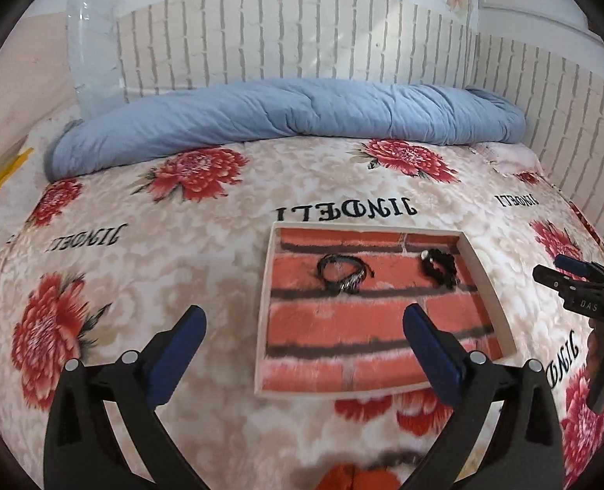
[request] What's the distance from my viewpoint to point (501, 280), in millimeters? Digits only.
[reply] 317
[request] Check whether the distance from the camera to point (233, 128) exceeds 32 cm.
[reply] Yes.
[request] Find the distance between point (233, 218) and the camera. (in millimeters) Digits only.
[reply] 410
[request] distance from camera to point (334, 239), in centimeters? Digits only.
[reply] 37.1
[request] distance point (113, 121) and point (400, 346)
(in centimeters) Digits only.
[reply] 95.8
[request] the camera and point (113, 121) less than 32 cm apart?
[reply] No.
